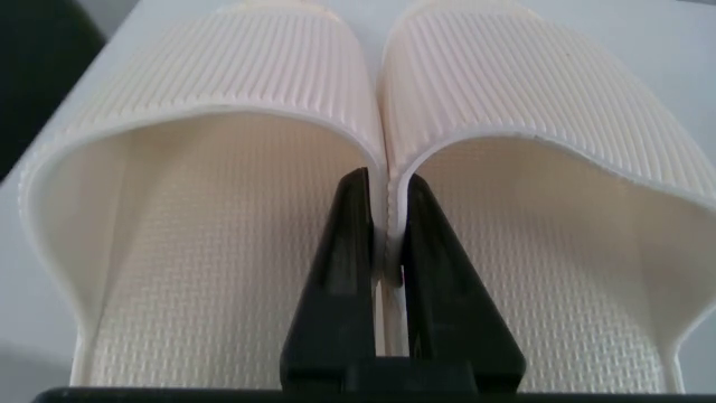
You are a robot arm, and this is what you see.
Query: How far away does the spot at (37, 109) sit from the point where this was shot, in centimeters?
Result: 40.8
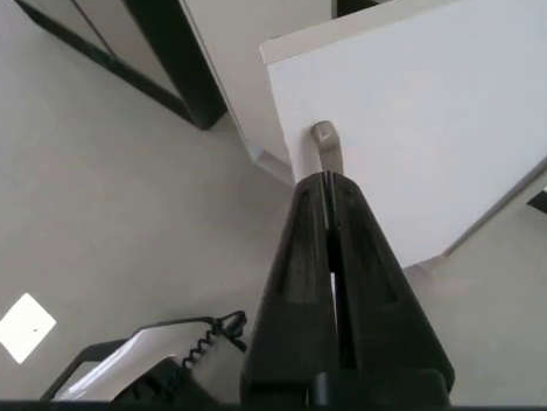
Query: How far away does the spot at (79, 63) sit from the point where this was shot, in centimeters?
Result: 138.6
